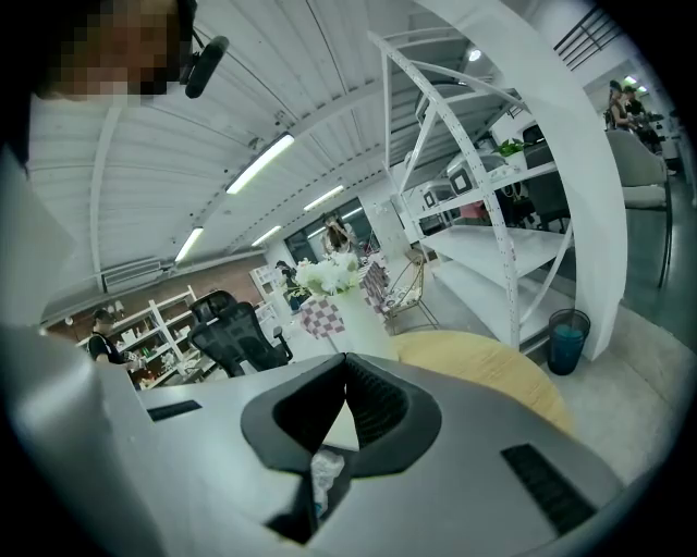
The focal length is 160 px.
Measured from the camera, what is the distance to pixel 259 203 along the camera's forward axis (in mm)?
3435

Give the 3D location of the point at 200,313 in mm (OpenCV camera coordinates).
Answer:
(-977, 256, 859)

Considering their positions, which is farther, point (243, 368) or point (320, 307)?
point (320, 307)

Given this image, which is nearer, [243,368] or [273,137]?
[243,368]

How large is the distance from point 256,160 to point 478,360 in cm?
252.9

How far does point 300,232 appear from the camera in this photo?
4719mm

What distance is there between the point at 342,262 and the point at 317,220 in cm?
460.7

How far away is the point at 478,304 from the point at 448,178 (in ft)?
3.781

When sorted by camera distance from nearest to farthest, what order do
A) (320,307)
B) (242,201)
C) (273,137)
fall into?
(320,307)
(273,137)
(242,201)

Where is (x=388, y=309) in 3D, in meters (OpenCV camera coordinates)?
(0.286, 0.250, 1.169)

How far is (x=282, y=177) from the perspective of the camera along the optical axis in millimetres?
2923

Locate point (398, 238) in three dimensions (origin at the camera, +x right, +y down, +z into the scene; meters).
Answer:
(1.540, -1.146, 4.992)

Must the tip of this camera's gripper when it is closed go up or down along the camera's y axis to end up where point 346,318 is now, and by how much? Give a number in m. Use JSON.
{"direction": "down", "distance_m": 0.043}

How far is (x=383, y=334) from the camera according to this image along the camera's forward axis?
37.6 centimetres

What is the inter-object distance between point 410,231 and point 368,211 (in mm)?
1431

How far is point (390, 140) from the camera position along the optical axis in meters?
1.370

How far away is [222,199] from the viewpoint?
2.264m

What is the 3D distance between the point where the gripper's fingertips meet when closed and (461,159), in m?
1.242

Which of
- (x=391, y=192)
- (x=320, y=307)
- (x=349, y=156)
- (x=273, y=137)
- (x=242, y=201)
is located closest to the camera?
(x=320, y=307)

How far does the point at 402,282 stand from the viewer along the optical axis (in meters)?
3.061

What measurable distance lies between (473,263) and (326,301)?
110.7 centimetres

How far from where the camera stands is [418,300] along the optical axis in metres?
1.123

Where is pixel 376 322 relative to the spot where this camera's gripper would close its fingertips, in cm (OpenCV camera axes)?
(7.0, 5.7, 26.5)

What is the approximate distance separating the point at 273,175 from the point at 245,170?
1.165m

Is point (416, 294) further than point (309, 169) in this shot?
No

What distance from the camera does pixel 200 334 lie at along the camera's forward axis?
2.789 ft

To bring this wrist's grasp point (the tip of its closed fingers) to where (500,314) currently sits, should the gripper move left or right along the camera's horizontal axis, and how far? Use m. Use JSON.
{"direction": "right", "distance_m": 1.025}
